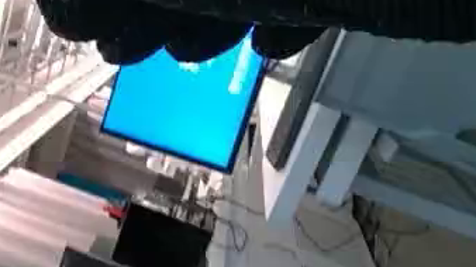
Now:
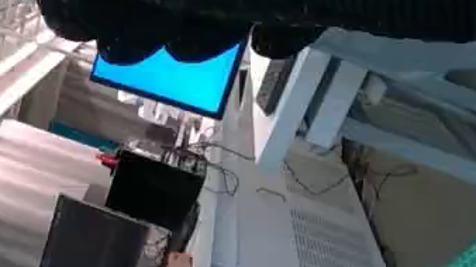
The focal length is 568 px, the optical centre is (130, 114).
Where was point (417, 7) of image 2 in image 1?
on the gripper
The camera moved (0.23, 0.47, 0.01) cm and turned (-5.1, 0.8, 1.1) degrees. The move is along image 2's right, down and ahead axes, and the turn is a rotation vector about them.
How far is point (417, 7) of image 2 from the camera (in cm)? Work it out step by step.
Same point in image 1: it moves with the camera, so can't triangulate
Depth by eye ≈ 6.2 cm
